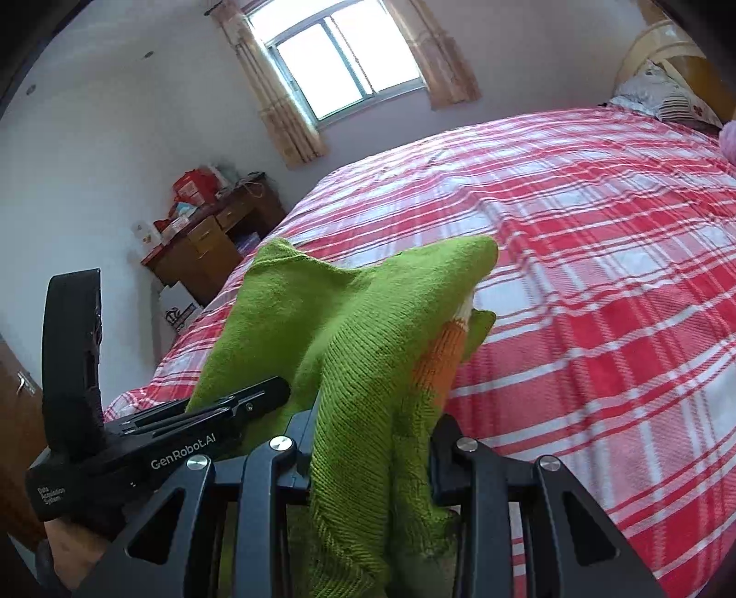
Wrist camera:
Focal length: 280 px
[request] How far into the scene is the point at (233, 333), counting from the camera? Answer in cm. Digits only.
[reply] 18.0
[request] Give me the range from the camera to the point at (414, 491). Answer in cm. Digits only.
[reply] 7.1
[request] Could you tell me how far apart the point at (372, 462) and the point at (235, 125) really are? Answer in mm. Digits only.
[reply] 2749
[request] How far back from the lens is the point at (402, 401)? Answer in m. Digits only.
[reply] 0.091
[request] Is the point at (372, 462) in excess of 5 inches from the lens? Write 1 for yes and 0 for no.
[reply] 0
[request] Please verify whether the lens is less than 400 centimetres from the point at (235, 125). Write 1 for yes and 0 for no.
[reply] 1
